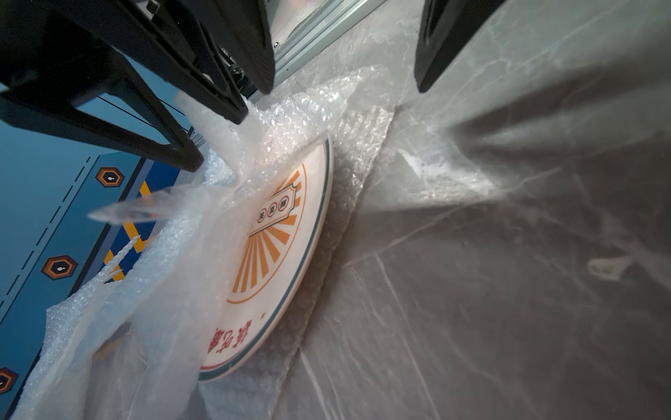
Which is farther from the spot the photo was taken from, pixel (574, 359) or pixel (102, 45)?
Pixel (102, 45)

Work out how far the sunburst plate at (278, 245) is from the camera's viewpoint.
Approximately 15 centimetres

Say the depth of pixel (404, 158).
Approximately 12 centimetres

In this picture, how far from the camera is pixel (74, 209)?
Approximately 50 centimetres

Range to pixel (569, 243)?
Approximately 6 centimetres

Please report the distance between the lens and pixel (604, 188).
Approximately 6 centimetres

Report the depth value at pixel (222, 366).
Approximately 14 centimetres

